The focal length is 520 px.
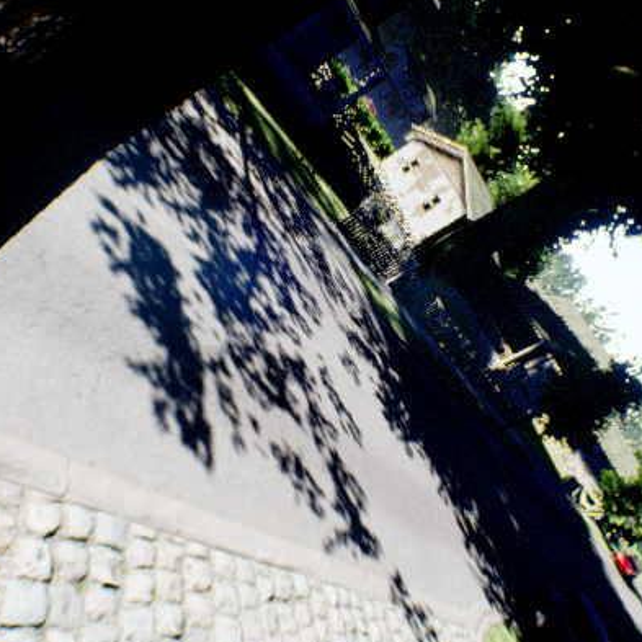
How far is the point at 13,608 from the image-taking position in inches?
153

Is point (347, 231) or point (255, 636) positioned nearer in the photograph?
point (255, 636)

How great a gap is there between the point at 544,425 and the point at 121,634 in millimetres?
25535

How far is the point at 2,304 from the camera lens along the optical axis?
5.06 metres

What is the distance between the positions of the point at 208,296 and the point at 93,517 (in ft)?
13.9

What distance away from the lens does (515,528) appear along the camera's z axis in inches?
754

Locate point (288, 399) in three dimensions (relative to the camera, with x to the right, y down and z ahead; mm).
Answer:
(-529, 1311, 9044)

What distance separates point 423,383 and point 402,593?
33.0ft

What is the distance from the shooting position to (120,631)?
4.47m

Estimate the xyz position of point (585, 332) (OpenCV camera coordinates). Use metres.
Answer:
(31.36, 1.26, 60.38)

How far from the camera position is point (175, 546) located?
540 centimetres

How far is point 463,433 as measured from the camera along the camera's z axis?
19774mm

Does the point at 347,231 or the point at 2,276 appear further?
the point at 347,231

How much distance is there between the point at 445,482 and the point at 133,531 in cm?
1105

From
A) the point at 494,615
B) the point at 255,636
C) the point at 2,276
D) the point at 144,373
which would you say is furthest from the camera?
the point at 494,615

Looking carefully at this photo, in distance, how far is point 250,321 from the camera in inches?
367

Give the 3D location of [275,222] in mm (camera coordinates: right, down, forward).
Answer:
(-1128, -2516, 13219)

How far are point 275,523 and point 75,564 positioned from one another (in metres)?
2.98

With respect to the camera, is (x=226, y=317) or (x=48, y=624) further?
(x=226, y=317)

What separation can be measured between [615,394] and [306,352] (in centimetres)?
1994

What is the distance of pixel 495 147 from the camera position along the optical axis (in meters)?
44.8

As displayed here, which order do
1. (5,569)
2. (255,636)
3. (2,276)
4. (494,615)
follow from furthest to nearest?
(494,615), (255,636), (2,276), (5,569)

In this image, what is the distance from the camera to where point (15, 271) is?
538 cm
